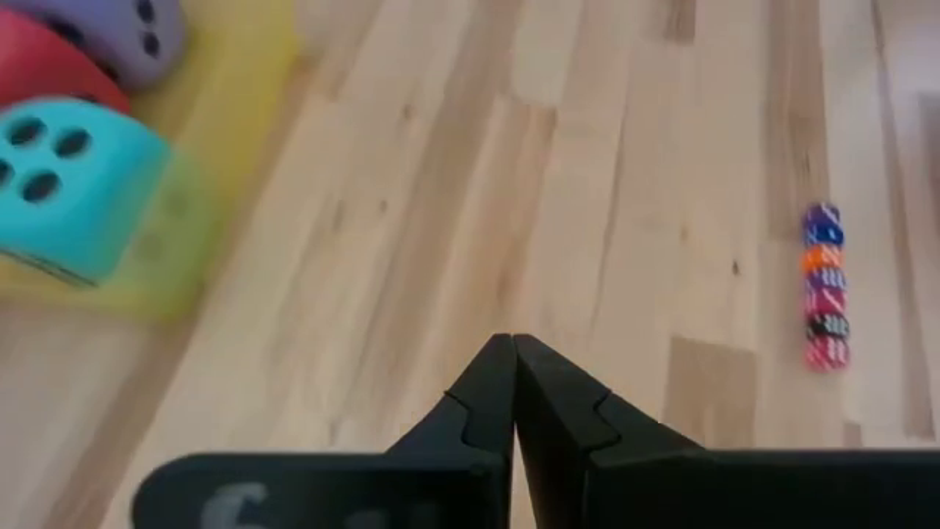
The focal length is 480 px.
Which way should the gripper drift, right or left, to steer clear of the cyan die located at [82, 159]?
right

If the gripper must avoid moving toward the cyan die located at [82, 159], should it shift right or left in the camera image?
right

